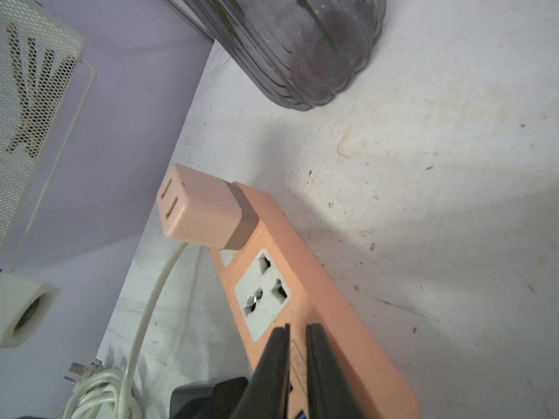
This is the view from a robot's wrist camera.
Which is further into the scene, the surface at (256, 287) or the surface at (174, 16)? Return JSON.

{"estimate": "surface at (174, 16)"}

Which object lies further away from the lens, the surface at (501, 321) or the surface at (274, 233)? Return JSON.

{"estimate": "surface at (274, 233)"}

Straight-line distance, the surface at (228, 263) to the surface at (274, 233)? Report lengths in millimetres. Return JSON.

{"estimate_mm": 40}

